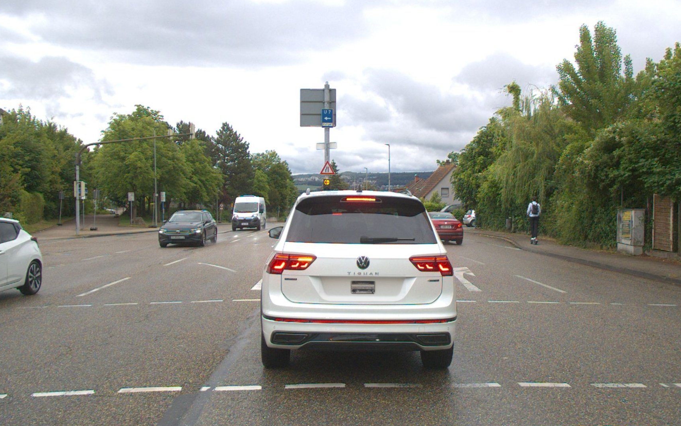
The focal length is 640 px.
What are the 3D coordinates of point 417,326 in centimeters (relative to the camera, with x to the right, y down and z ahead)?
(64, 90, 533)

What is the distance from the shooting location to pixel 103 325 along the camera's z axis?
870 centimetres

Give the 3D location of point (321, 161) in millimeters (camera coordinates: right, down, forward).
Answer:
(-1041, -2710, 35267)

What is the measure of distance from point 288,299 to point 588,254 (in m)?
17.6

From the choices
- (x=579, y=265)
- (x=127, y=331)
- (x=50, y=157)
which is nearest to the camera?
(x=127, y=331)

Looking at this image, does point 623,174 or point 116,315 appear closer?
point 116,315

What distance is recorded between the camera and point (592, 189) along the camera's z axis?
2204cm

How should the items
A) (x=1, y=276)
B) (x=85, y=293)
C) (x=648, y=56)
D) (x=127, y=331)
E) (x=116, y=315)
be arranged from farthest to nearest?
(x=648, y=56)
(x=85, y=293)
(x=1, y=276)
(x=116, y=315)
(x=127, y=331)

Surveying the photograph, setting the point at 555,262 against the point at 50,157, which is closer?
the point at 555,262

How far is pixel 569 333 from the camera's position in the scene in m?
7.98

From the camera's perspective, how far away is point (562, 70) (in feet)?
81.2

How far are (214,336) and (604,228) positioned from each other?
745 inches

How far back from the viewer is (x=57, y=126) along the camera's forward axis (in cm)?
6907

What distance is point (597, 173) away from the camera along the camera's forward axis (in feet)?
70.5

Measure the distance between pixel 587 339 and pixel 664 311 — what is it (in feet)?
10.7

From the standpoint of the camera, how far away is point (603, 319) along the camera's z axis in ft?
29.9

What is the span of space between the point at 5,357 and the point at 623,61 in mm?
22252

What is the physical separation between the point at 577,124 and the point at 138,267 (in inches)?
621

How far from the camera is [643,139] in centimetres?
1933

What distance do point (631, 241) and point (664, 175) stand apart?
9.88 feet

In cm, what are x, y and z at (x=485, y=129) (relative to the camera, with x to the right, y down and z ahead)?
(1115, -612, 4910)

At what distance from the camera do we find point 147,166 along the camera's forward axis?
57.7 meters

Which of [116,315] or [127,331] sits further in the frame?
[116,315]
